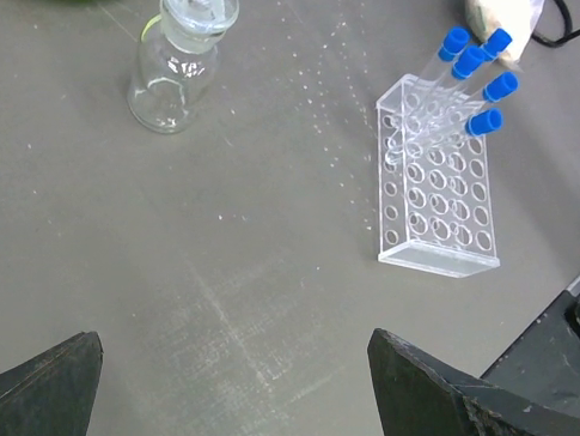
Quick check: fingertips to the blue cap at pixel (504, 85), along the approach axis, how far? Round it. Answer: 19 centimetres
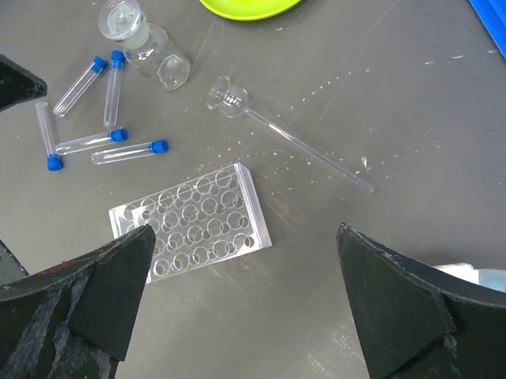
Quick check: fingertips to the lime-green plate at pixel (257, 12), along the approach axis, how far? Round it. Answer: 25 centimetres
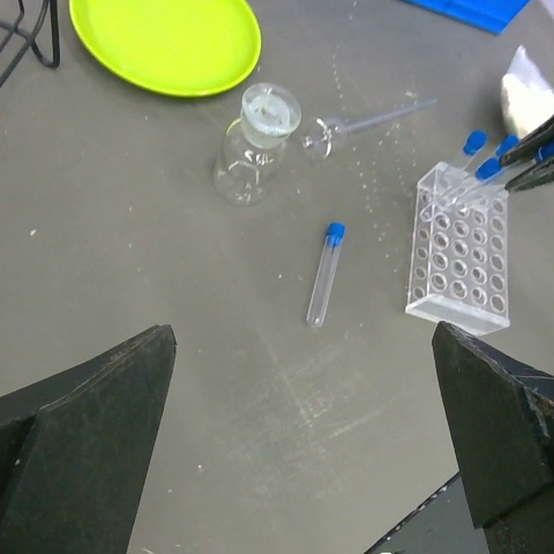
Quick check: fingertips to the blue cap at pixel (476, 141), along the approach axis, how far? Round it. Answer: 21 centimetres
